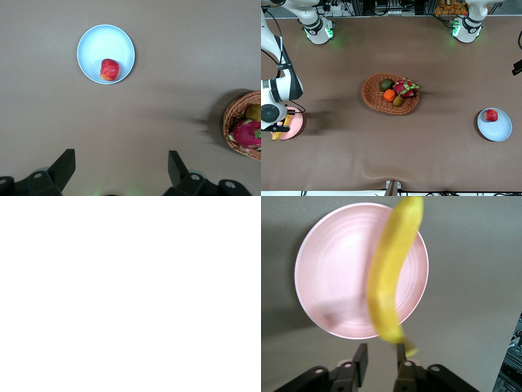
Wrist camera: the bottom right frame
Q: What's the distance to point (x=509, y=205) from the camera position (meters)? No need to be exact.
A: 0.34m
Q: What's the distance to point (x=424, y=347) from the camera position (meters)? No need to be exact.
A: 0.38m
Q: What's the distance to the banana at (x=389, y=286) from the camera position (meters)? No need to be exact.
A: 0.19m
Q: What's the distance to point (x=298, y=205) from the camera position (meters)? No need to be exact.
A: 0.18m
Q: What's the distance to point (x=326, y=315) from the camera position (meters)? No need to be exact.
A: 0.22m
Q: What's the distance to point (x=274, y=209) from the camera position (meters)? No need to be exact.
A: 0.17m
